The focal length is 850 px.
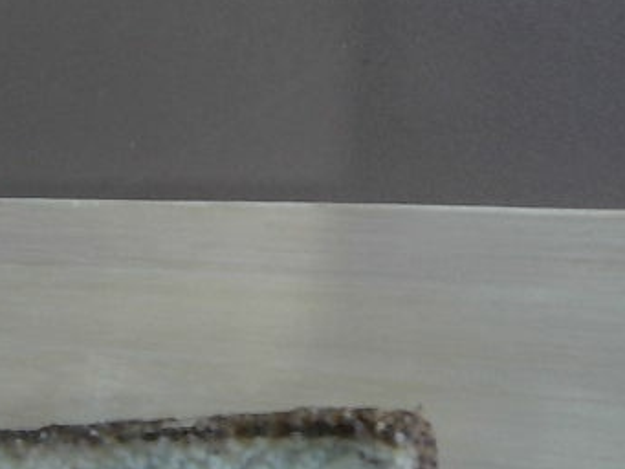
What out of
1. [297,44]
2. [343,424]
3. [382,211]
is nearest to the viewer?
[343,424]

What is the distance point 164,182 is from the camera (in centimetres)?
20.7

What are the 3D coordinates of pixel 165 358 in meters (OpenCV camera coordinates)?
(-0.032, 0.027, 0.188)

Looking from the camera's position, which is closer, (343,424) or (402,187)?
(343,424)

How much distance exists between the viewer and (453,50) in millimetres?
195

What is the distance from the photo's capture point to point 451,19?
0.196 meters

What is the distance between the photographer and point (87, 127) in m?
0.215

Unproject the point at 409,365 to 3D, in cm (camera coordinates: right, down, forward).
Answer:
(2.0, 2.7, 17.5)

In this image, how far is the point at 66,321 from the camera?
7.67 inches

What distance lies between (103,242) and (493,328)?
9.0cm

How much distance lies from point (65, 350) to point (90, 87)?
69mm

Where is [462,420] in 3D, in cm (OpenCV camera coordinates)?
(3.0, 3.7, 17.0)

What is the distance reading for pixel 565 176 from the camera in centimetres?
18.4

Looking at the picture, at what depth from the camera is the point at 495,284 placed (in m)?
0.174

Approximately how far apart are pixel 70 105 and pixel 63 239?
1.55 inches

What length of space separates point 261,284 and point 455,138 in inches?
2.17

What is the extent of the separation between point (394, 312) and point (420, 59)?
0.199 feet

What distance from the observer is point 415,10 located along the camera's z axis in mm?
199

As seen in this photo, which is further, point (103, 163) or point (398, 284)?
point (103, 163)

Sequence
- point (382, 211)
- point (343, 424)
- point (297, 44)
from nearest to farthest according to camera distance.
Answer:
point (343, 424), point (382, 211), point (297, 44)

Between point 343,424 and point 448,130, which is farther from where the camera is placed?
point 448,130

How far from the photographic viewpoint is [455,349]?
0.173m

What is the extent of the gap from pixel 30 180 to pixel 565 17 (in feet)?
0.451
